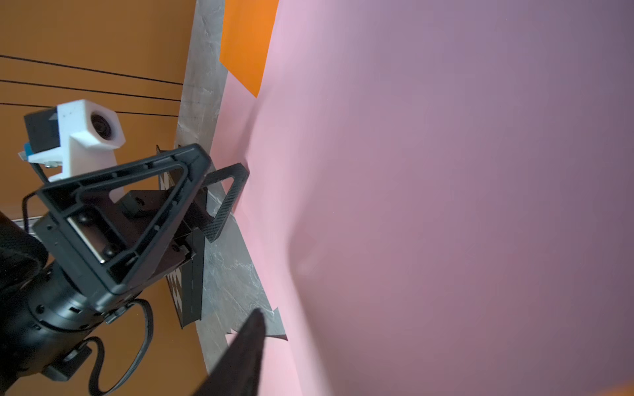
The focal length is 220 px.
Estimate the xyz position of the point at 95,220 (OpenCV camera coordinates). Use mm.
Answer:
(-122, 15, 126)

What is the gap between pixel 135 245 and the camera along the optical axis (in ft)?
0.414

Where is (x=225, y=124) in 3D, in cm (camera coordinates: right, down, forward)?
(-10.0, -7.6, 26.3)

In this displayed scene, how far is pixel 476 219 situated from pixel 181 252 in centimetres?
20.4

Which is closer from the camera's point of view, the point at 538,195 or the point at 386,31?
the point at 538,195

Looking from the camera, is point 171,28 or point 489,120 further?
point 171,28

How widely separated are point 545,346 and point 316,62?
0.544 feet

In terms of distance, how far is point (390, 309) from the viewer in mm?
126

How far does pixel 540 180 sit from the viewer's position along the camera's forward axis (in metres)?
0.075

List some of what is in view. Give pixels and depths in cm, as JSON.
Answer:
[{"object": "pink sheet", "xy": [446, 205], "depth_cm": 9.7}]

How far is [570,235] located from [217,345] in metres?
0.495

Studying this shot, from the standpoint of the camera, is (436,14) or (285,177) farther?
(285,177)

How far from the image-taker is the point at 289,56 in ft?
0.532

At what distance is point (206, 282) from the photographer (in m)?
0.416

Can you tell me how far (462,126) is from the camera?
89mm

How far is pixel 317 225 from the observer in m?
0.163

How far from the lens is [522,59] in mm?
75
